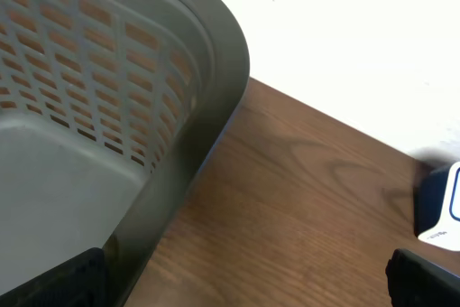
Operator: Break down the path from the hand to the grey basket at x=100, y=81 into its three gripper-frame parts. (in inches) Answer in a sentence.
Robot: Using the gripper's own axes, the move from the fingertips to the grey basket is 5.0 inches to the left, 0.9 inches up and 7.6 inches forward.
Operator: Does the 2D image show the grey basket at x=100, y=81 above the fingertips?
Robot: Yes.
